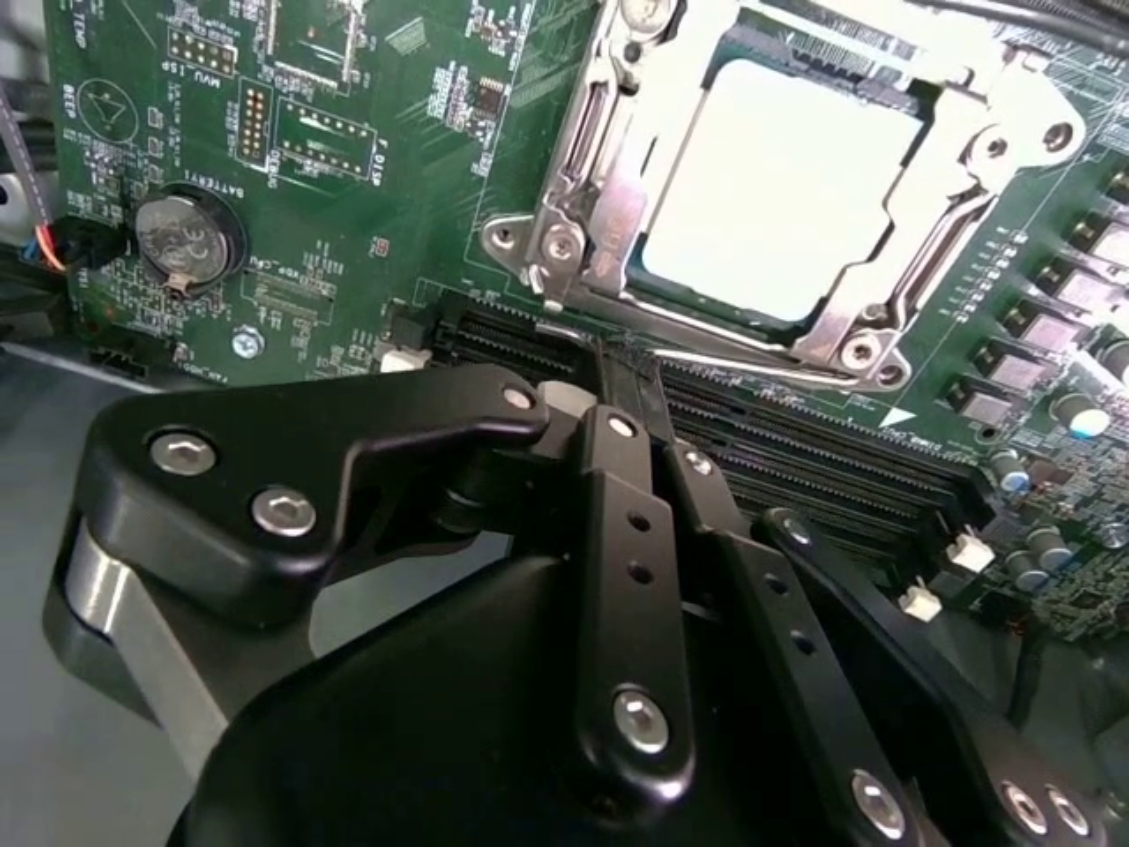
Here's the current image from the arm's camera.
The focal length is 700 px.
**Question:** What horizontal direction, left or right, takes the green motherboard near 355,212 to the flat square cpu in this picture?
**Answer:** Right.

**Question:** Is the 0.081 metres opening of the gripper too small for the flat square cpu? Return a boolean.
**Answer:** False

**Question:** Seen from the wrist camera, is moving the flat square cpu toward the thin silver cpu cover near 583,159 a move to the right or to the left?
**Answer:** Left.

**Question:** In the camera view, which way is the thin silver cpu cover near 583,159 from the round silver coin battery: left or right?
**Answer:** Right.

